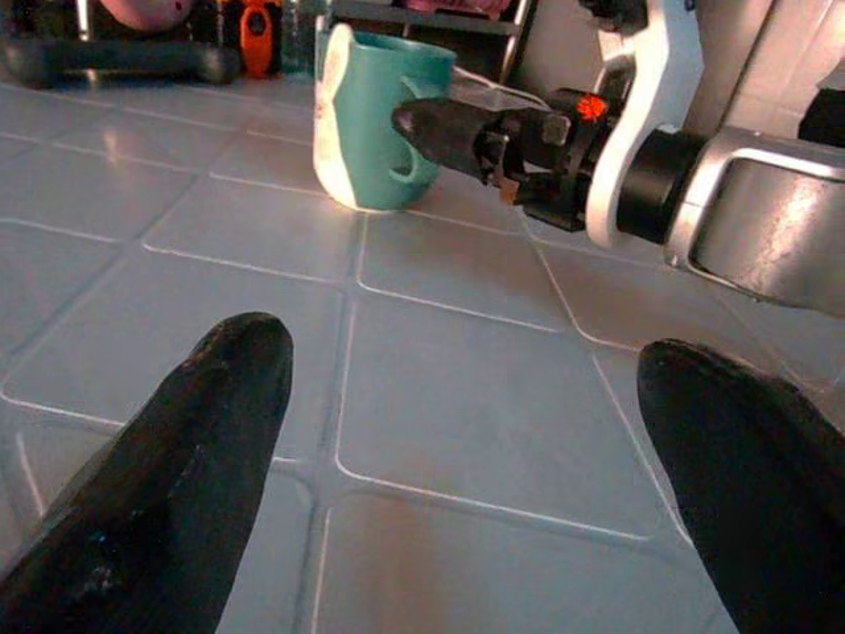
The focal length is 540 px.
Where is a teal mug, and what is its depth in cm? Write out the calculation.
Position in the image: (367, 168)
Opposite edges: (362, 209), (389, 37)
Span in pixels = sqrt((389 - 362)^2 + (209 - 37)^2) = 174 px
Physical span ≈ 10.8 cm
Depth = focal length * physical span / span in pixels = 540 * 10.8 / 174 = 33.5 cm
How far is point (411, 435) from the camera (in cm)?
18.3
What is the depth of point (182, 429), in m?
0.065
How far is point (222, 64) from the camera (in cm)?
54.4
